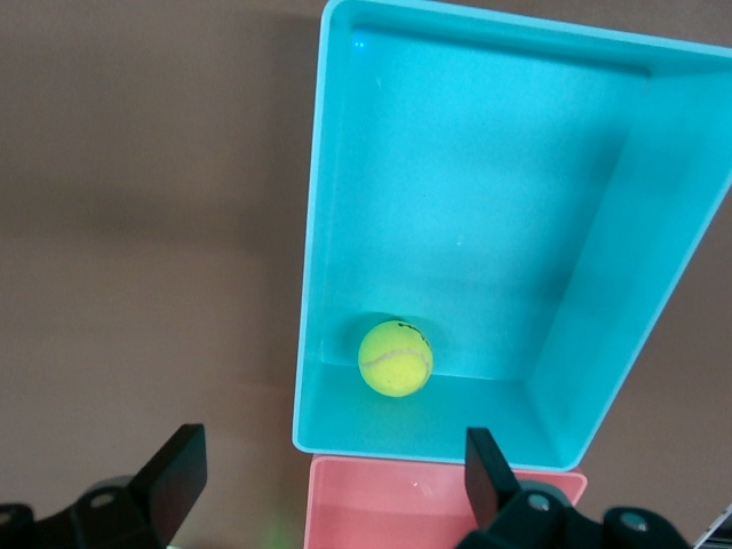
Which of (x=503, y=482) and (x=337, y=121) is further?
(x=337, y=121)

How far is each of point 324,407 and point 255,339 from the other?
0.093 metres

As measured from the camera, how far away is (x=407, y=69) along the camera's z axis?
31.0 centimetres

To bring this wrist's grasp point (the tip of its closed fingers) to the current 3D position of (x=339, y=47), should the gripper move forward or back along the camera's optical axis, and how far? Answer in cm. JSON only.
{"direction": "forward", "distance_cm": 9.3}

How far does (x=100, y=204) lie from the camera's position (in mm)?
355

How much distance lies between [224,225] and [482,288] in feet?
0.750

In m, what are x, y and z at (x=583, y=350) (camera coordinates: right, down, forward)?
(0.178, 0.062, 0.365)

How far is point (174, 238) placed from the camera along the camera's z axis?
371 millimetres

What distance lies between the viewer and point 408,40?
0.989 feet

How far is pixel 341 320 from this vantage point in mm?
412

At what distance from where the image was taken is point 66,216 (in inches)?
14.17

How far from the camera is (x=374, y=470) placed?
0.510 meters

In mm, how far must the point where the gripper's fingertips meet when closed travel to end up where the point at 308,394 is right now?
209

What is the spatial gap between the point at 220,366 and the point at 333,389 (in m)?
0.118

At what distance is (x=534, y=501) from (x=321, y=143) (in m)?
0.197

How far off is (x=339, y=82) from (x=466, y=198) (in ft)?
0.448

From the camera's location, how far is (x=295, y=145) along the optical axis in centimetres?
33.5

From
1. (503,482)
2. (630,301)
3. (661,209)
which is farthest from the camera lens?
(630,301)

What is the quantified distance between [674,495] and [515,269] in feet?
1.322

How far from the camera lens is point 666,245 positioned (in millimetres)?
288

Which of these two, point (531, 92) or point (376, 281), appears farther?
point (376, 281)

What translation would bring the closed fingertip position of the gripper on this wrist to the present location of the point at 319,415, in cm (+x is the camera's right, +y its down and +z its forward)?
(-3.2, 6.1, 22.0)

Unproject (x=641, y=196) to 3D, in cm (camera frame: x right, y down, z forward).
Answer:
(19.5, -5.8, 31.5)

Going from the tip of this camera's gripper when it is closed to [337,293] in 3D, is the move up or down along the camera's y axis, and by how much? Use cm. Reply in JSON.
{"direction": "up", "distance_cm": 4.5}

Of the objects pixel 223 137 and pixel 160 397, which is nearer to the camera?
pixel 223 137

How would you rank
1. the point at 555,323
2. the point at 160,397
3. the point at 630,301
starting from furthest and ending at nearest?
the point at 160,397
the point at 555,323
the point at 630,301

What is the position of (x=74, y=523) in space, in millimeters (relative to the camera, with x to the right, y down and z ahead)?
(-66, 56, 99)
